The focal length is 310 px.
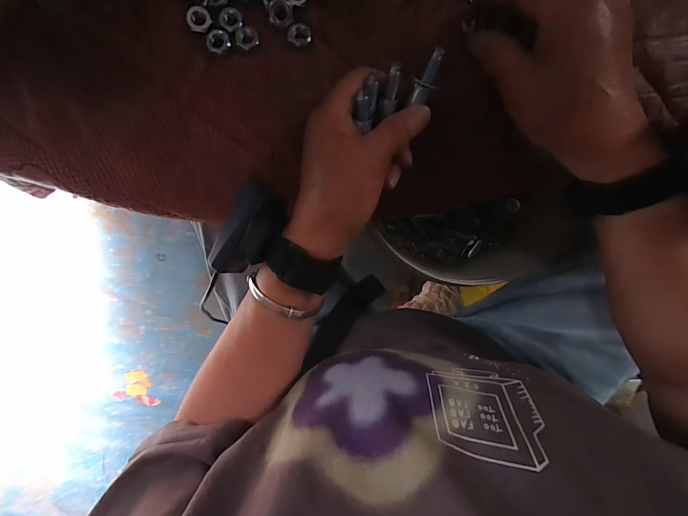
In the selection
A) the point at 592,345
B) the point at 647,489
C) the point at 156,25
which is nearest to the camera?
the point at 647,489

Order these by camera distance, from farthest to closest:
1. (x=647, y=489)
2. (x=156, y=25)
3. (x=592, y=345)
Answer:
(x=592, y=345)
(x=156, y=25)
(x=647, y=489)

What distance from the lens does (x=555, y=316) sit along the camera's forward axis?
0.344 metres

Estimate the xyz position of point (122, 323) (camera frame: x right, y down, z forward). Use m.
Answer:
(-0.562, 0.167, 0.786)

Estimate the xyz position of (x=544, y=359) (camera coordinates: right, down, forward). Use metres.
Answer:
(0.215, 0.109, 0.332)

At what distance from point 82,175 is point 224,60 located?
13.6 cm

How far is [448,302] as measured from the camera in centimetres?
49.0

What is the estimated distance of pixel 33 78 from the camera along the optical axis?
213mm

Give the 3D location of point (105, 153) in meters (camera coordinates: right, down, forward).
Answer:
(-0.176, -0.077, 0.229)

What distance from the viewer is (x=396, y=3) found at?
0.216 m

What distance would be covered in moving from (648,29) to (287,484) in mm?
367

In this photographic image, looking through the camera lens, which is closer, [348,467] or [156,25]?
[348,467]

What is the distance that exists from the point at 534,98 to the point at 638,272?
13.4 centimetres

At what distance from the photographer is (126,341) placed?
31.14 inches

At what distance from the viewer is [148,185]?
0.244 m

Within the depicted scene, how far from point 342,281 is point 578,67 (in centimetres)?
29.5

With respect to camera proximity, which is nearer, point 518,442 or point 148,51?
point 518,442

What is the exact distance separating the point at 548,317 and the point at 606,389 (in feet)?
0.290

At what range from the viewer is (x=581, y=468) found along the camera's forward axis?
163 millimetres

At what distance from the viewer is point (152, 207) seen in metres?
0.252

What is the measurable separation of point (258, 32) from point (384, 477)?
0.287 meters

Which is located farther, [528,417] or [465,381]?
[465,381]

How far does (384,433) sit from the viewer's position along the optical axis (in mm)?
174
